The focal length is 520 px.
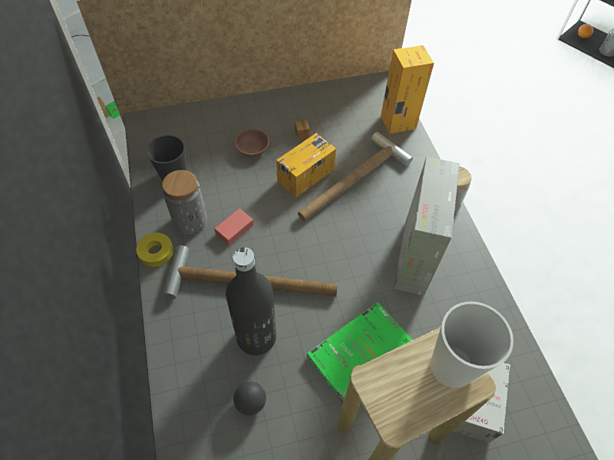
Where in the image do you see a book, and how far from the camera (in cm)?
(356, 346), 96.1 cm

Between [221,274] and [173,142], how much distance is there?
1.092 ft

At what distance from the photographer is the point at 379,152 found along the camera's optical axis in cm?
122.1

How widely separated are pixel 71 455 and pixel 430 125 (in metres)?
1.87

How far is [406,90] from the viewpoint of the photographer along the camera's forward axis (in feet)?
3.87

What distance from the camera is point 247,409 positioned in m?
0.87

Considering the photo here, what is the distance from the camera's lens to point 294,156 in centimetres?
114.3

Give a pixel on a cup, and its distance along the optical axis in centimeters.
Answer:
(166, 152), 117.6 centimeters

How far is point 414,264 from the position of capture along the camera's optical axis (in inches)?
37.67

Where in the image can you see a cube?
[302,129]

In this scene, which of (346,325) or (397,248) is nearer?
(346,325)

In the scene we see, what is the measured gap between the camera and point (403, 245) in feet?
3.44

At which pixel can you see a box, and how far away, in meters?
(427, 225), 0.875 meters

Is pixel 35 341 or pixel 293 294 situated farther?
pixel 293 294

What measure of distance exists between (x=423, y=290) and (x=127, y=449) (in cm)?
63.1

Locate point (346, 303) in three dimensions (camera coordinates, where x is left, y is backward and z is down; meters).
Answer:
(-0.079, -1.032, 0.146)

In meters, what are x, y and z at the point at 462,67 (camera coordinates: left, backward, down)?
(-0.718, -2.391, -0.749)

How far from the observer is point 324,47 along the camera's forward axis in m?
1.30

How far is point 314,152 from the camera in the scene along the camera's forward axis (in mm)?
1151

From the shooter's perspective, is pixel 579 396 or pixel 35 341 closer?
pixel 35 341

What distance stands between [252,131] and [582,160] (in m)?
1.50
